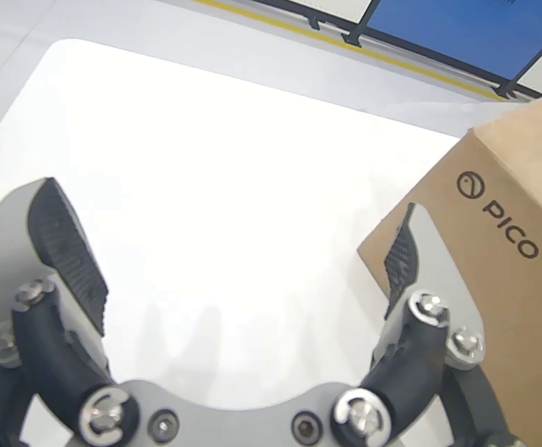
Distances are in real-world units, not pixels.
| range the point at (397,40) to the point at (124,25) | 1.94 m |
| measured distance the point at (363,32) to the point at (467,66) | 0.95 m |
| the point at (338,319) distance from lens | 0.30 m |
